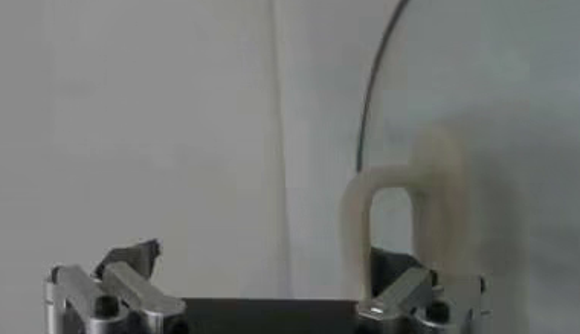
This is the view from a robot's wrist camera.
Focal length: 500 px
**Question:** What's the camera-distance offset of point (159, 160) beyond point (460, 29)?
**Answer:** 273 mm

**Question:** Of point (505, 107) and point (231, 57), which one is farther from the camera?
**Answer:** Point (231, 57)

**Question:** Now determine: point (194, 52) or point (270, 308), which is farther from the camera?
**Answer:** Point (194, 52)

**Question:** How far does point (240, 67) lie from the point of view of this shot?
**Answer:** 547 mm

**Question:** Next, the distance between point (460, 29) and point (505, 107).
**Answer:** 50 mm

